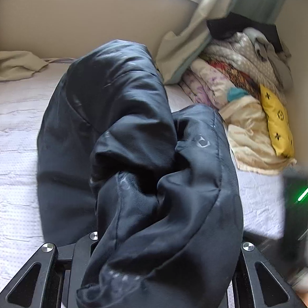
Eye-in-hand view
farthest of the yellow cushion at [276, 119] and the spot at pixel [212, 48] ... spot at pixel [212, 48]
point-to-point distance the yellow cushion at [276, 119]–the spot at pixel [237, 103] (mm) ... 195
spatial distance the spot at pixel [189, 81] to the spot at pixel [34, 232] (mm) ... 823
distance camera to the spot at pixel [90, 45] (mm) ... 661
